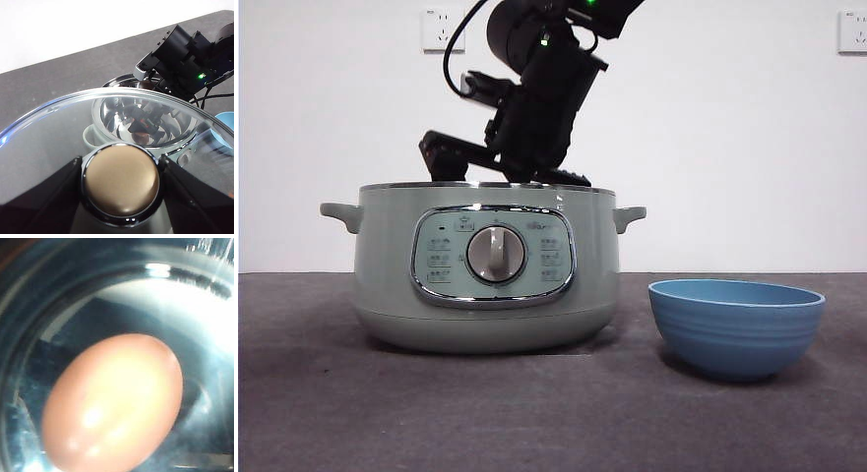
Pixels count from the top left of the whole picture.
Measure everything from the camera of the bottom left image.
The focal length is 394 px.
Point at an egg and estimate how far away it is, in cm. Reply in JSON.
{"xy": [112, 407], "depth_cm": 12.6}
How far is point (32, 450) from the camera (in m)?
0.181
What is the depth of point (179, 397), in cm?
13.6
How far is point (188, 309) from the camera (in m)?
0.190
